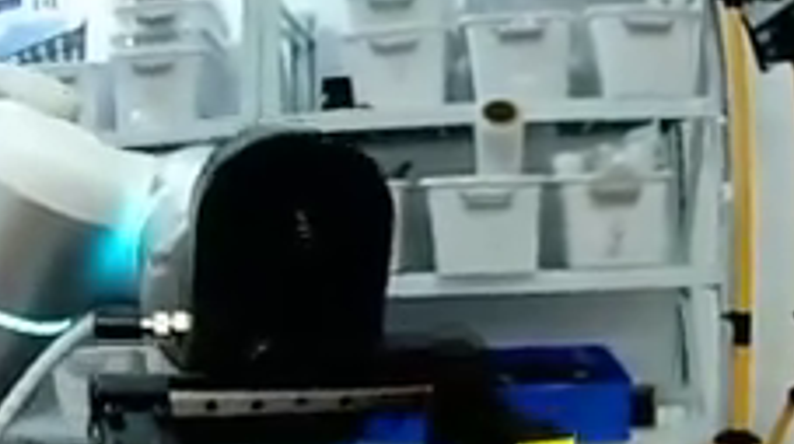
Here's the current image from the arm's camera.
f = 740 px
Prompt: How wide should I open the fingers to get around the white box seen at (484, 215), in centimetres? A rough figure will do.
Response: ~25 centimetres

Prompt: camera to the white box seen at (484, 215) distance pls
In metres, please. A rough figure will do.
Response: ~1.71 metres

